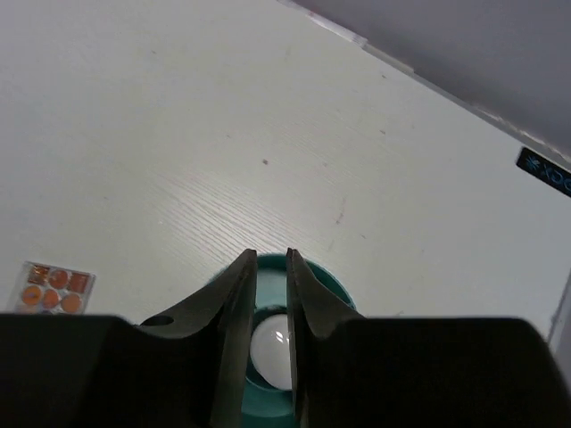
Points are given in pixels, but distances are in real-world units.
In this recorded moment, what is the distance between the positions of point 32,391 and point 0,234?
447 mm

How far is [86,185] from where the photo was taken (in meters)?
0.395

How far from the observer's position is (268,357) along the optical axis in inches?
7.63

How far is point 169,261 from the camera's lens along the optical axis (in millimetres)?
382

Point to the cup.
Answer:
(328,284)

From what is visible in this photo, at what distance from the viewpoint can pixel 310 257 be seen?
39.8cm

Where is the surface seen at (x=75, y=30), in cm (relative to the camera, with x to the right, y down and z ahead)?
(-27.2, -24.4, 44.6)

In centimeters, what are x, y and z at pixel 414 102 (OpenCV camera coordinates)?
(17.2, -15.7, 46.4)

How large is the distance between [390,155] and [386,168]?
1.8cm

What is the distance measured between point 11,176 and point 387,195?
1.432ft

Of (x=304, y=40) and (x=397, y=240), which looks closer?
(x=397, y=240)

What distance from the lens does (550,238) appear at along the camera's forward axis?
1.420ft

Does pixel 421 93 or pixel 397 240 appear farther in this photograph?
pixel 421 93

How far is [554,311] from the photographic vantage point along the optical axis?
41.0 centimetres

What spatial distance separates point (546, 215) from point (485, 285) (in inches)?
5.18

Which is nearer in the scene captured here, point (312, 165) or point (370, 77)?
point (312, 165)

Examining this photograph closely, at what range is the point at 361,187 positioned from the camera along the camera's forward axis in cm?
42.6

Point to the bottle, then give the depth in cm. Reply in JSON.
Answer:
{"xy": [271, 348], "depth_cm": 19.5}

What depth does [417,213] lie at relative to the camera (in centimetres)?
42.4
